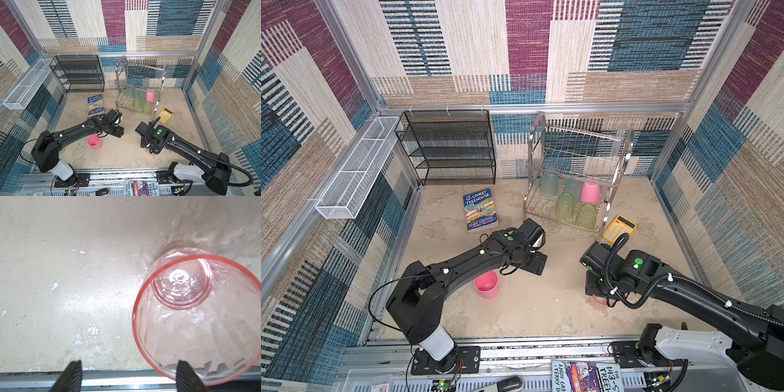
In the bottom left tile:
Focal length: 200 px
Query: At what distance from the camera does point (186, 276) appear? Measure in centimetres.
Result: The camera is 20.8 centimetres from point (186, 276).
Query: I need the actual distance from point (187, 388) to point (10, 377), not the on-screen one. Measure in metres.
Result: Roughly 0.287 metres in a straight line.
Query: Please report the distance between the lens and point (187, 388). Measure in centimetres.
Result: Maybe 8.4 centimetres.
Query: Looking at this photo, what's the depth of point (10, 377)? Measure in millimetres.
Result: I'd estimate 288 millimetres.
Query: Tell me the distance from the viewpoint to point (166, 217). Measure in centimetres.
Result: 18.9 centimetres or so.
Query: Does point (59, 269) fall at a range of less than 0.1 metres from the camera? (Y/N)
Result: N
